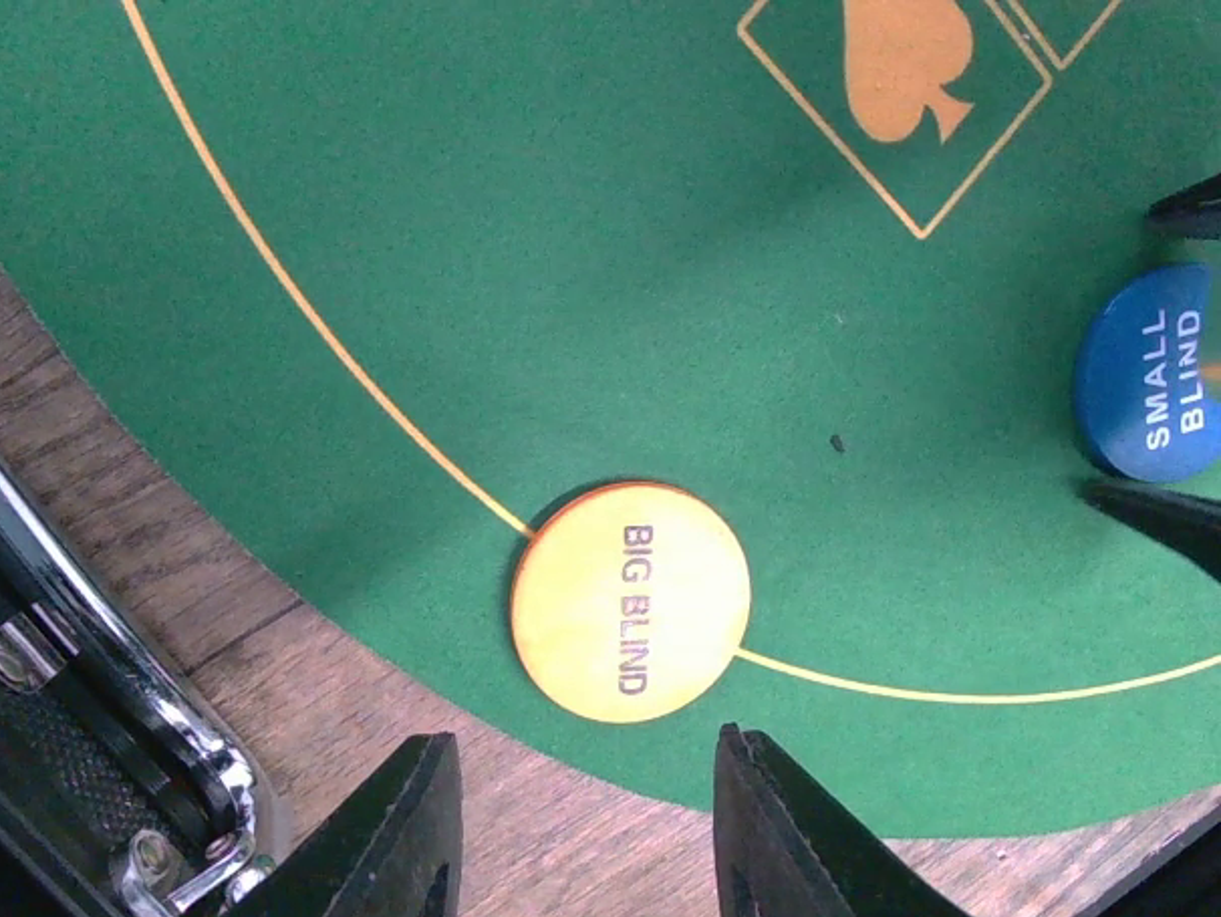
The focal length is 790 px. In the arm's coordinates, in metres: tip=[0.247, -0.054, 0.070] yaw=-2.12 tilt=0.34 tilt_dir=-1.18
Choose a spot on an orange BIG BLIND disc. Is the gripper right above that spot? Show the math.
Orange BIG BLIND disc: pixel (631, 599)
Going straight down, the gripper lands at: (524, 624)
Offset right in the image ≈ 0.021 m
Offset up in the image ≈ 0.004 m
Image right, in the arm's axes = (cos(yaw), sin(yaw)) = (cos(-2.12), sin(-2.12)) = (-0.522, -0.853)
Image up, in the arm's axes = (-sin(yaw), cos(yaw)) = (0.853, -0.522)
Move = offset right × image right + offset up × image up = 0.021 × (-0.522, -0.853) + 0.004 × (0.853, -0.522) = (-0.008, -0.020) m
Goal = tip + move = (0.247, -0.054) + (-0.008, -0.020) = (0.239, -0.074) m
Length of the move = √((-0.008)² + (-0.020)²) = 0.022 m
Lined up (within 0.02 m)? 0.022 ≥ 0.02, so no
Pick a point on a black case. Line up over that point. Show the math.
Black case: pixel (51, 766)
Going straight down, the gripper lands at: (524, 624)
Offset right in the image ≈ -0.072 m
Offset up in the image ≈ -0.007 m
Image right, in the arm's axes = (cos(yaw), sin(yaw)) = (cos(-2.12), sin(-2.12)) = (-0.522, -0.853)
Image up, in the arm's axes = (-sin(yaw), cos(yaw)) = (0.853, -0.522)
Move = offset right × image right + offset up × image up = -0.072 × (-0.522, -0.853) + (-0.007) × (0.853, -0.522) = (0.032, 0.065) m
Goal = tip + move = (0.247, -0.054) + (0.032, 0.065) = (0.279, 0.011) m
Length of the move = √(0.032² + 0.065²) = 0.072 m
Already lined up (within 0.02 m)? 0.072 ≥ 0.02, so no
